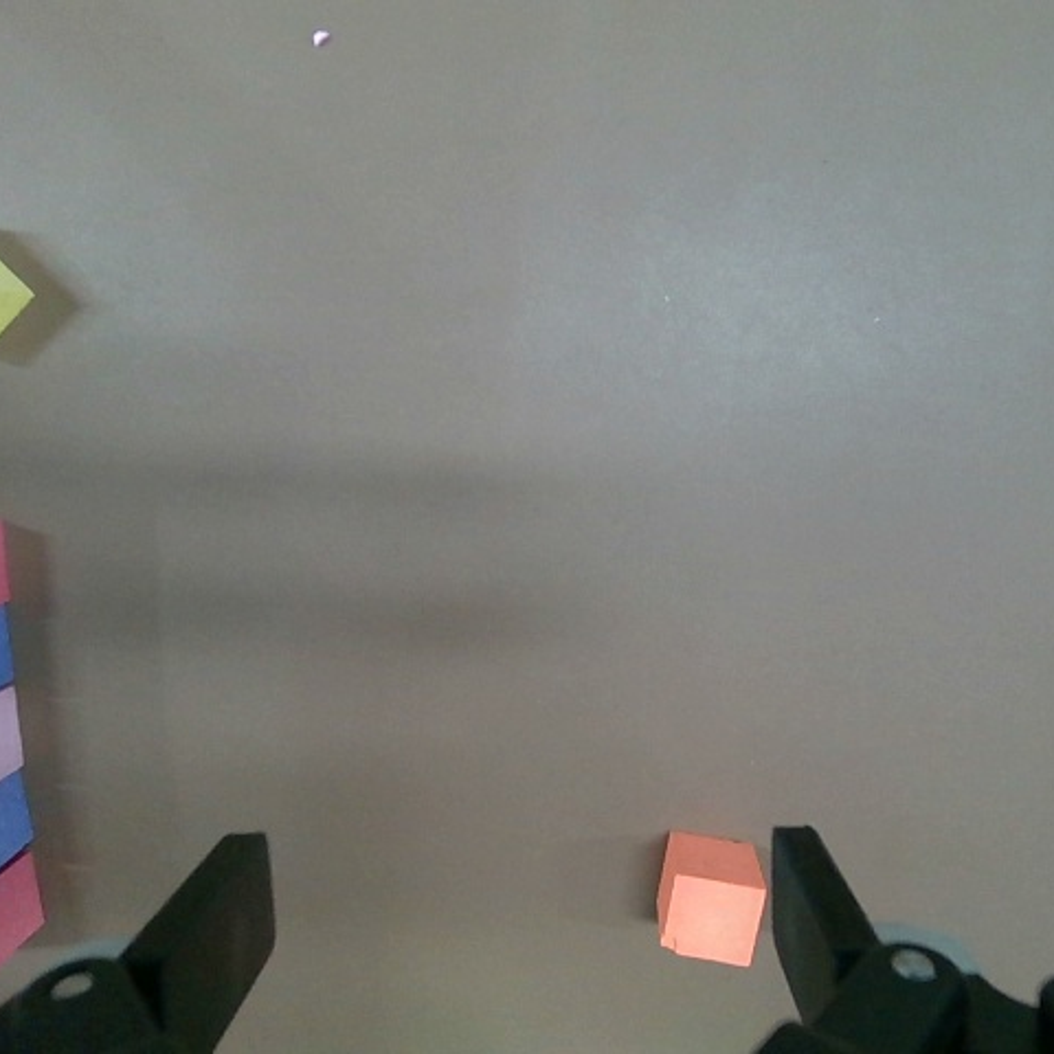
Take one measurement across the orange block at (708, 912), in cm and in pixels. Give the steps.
Real span ≈ 7.9 cm
Edge pixels: (700, 958), (721, 840)
Apparent span = √((721 − 700)² + (958 − 840)²) = 120 px
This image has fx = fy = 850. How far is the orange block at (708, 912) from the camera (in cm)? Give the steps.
Depth = focal length × real span ÷ apparent span = 850 × 7.9 ÷ 120 = 56.0 cm
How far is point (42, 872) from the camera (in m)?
0.64
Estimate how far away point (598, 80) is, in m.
0.53
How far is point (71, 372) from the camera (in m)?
0.57
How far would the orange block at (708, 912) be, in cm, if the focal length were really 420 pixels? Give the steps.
Depth = focal length × real span ÷ apparent span = 420 × 7.9 ÷ 120 = 27.6 cm
